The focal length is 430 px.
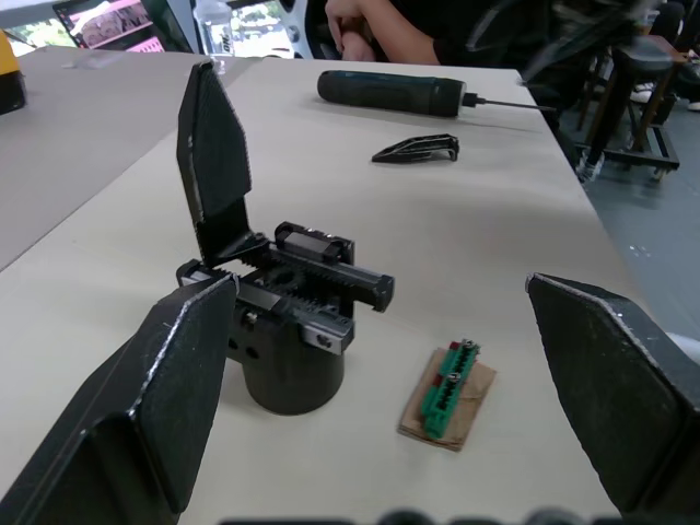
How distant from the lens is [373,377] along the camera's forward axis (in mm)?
210

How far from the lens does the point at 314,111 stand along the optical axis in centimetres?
48.6

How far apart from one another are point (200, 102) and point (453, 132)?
0.348 m

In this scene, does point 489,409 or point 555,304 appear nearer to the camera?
point 555,304

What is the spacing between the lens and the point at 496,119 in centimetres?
47.1

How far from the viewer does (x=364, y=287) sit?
0.553 feet

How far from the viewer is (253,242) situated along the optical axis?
182 mm

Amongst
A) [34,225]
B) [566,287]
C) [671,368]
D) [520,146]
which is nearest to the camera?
[671,368]

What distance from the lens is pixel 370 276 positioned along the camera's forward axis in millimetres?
174

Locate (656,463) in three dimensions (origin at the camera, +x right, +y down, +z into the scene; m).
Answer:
(0.045, 0.030, 0.062)

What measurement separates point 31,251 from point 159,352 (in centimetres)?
28.1

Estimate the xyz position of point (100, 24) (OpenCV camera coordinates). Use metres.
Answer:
(-0.468, -0.443, 0.806)

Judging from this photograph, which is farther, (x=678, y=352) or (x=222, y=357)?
(x=222, y=357)

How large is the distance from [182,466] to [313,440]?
122mm

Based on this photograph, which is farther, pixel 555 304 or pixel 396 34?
pixel 396 34

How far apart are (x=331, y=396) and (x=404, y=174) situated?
0.229 metres

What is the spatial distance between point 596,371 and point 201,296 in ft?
0.240

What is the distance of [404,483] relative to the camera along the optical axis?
169 millimetres

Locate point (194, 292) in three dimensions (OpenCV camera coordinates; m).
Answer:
(-0.030, 0.006, 0.084)

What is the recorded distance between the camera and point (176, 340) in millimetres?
70

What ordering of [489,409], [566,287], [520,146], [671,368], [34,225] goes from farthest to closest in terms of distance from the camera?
[520,146]
[34,225]
[489,409]
[566,287]
[671,368]

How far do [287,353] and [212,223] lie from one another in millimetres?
56

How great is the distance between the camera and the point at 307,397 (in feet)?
0.614
